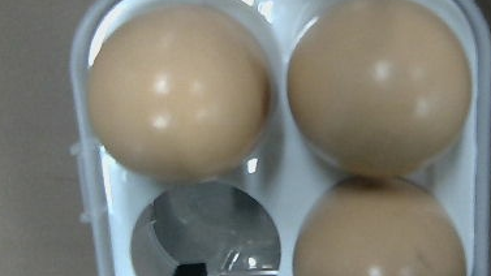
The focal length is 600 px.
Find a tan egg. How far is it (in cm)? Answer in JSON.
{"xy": [378, 72], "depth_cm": 12.3}
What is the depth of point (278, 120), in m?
0.15
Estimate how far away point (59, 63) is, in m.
0.18
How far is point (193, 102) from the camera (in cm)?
12.6
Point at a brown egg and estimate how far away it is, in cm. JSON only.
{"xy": [378, 254], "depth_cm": 13.6}
